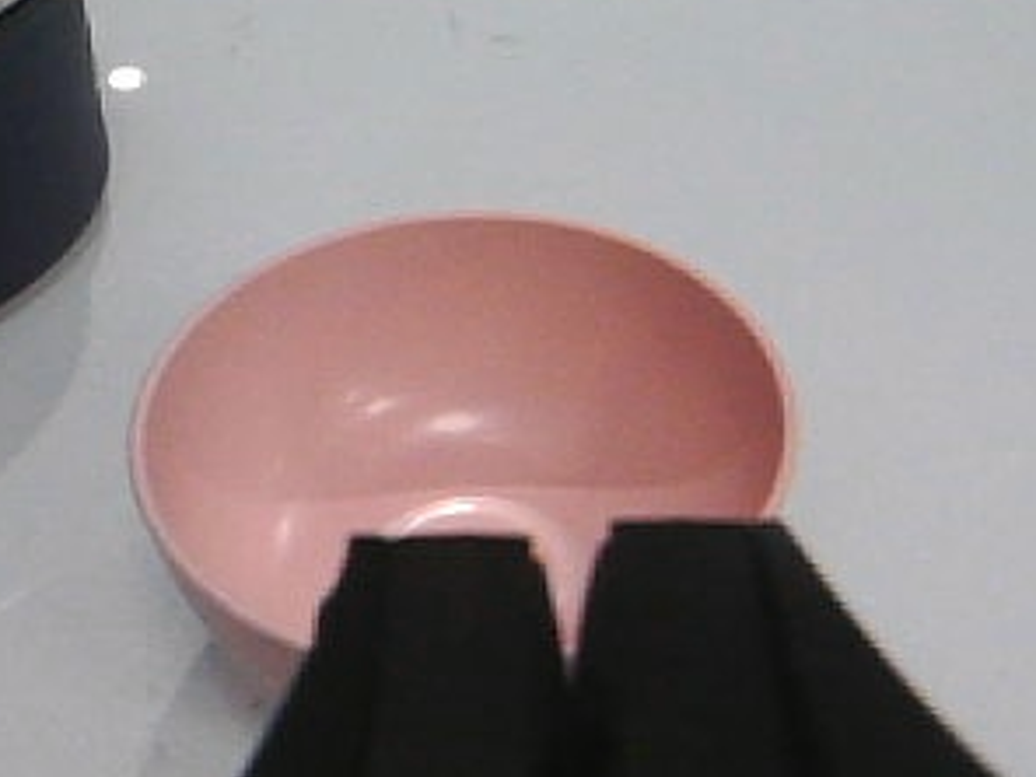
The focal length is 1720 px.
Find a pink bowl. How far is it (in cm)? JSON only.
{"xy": [512, 376], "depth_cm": 40.9}
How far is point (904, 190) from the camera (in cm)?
51.6
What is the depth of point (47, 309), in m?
0.472
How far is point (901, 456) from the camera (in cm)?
42.3
